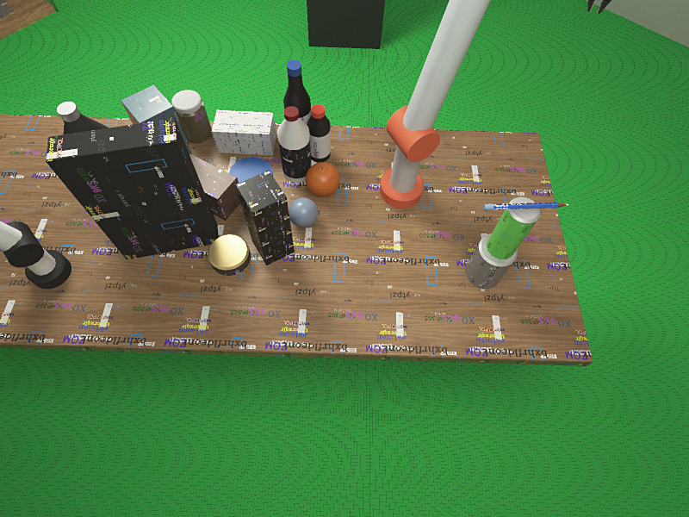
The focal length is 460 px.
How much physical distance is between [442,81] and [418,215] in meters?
0.335

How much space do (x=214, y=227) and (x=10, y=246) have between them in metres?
0.358

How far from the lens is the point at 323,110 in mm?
1001

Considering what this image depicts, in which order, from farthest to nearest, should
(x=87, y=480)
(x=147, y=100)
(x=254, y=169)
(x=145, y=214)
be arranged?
(x=87, y=480) > (x=254, y=169) > (x=147, y=100) > (x=145, y=214)

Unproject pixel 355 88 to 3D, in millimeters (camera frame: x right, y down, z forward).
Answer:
(49, -777, 2109)

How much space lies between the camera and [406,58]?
87.24 inches

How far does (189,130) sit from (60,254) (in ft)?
1.289

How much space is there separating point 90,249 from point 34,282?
121 millimetres

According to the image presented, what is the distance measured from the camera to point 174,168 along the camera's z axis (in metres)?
0.777

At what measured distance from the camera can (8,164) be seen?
109.3 centimetres

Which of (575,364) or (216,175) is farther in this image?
(216,175)

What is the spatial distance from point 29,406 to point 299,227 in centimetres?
108.9

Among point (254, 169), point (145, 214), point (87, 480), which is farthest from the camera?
point (87, 480)

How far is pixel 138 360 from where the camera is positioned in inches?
58.61

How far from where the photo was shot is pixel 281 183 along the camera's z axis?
1.085m

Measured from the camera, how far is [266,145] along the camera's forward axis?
3.587ft

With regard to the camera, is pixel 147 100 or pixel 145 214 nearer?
pixel 145 214

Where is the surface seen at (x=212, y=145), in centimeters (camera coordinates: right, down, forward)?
(-32.5, -27.8, 113.6)

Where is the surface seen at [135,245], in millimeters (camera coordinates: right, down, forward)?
(-425, -27, 940)

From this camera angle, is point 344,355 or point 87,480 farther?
point 87,480

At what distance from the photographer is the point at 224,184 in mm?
978

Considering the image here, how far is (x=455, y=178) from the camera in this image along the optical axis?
110.3 cm

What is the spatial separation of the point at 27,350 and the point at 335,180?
1.207 m
